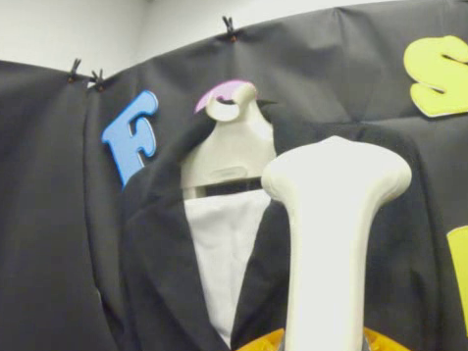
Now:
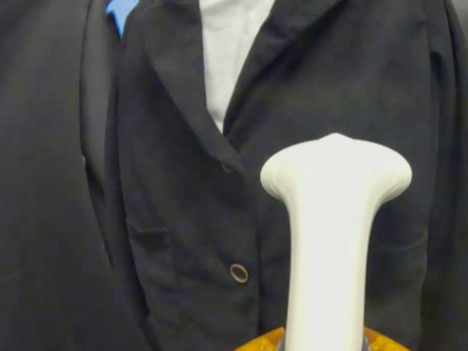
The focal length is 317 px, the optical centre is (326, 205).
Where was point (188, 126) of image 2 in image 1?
[201, 345]
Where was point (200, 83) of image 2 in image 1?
[199, 303]
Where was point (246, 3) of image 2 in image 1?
[231, 219]
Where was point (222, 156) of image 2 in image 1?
out of view
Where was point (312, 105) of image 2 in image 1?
hidden
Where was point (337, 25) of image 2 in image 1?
hidden
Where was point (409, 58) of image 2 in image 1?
[391, 285]
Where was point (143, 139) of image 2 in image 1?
[162, 342]
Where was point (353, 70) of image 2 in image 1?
hidden
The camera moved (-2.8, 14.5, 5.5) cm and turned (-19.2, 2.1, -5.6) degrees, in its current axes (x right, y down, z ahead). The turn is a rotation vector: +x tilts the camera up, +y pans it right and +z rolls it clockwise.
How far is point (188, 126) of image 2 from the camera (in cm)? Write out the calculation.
Same point in image 1: (201, 345)
Lens distortion: too large to triangulate
Depth by eye ≈ 27.9 cm
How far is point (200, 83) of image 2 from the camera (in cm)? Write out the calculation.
Same point in image 1: (199, 303)
Lens distortion: too large to triangulate
Depth by eye ≈ 27.6 cm
